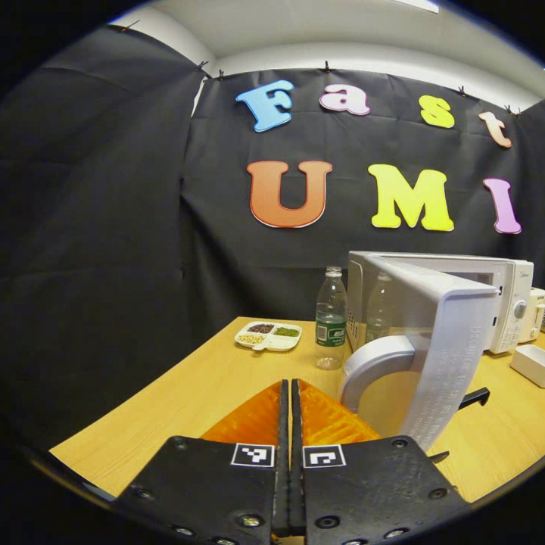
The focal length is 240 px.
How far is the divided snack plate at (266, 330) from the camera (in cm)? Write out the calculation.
Real span ≈ 15.7 cm
Edge pixels: (235, 335), (299, 338)
Span in pixels = √((299 − 235)² + (338 − 335)²) = 64 px
Depth = focal length × real span / span in pixels = 240 × 15.7 / 64 = 58.9 cm
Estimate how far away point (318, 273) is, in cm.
82.3
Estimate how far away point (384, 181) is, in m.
0.81
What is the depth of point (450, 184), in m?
0.78
